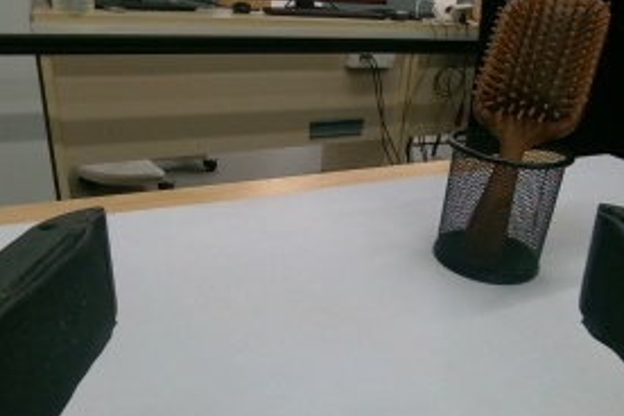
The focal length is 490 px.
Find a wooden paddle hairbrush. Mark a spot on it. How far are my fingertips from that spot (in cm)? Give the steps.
Where the fingertips would meet: pixel (336, 227), depth ≈ 11.4 cm
Wooden paddle hairbrush: pixel (541, 57), depth ≈ 37.5 cm
Forward = object depth - fingertip depth = 37.5 - 11.4 = 26.1 cm
Right of the fingertips ≈ 17.9 cm
Down from the fingertips ≈ -11.3 cm
Distance = √(forward² + right² + down²) = √(26.1² + 17.9² + (-11.3)²) = 33.6 cm
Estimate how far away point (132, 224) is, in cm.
43.1
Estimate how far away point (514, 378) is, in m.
0.274
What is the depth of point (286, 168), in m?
2.337
